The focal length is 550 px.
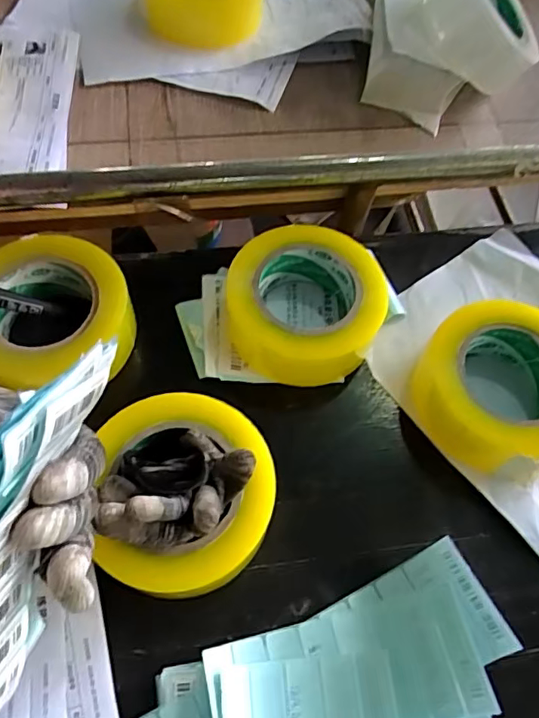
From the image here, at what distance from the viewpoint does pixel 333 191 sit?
467 mm

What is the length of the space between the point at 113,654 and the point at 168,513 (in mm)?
105

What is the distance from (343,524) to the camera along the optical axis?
38.0cm

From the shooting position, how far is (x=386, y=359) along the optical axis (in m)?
0.443

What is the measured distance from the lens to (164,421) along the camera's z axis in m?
0.363

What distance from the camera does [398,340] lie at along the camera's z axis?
0.448 metres

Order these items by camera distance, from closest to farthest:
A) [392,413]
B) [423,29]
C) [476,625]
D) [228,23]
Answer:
[476,625] → [392,413] → [423,29] → [228,23]

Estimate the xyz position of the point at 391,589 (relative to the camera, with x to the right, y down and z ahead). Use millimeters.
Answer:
(80, 151, 358)

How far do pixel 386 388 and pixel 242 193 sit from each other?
203mm

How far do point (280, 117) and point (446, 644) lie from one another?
446mm

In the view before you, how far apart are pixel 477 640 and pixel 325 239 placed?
11.51 inches

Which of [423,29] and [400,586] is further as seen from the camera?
[423,29]

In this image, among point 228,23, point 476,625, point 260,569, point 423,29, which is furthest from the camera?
point 228,23

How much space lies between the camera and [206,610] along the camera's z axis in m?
0.352

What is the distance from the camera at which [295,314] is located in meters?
0.458

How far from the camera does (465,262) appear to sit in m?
0.479

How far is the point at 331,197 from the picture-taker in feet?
1.578

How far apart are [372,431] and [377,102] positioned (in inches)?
11.97

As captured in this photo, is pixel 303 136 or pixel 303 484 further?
pixel 303 136

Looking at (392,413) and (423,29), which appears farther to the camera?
(423,29)

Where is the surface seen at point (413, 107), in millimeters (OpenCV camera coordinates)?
(128, -225, 488)

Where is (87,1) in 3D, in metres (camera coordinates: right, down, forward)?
(-0.194, -0.382, 0.583)

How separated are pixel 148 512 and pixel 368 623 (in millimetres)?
162
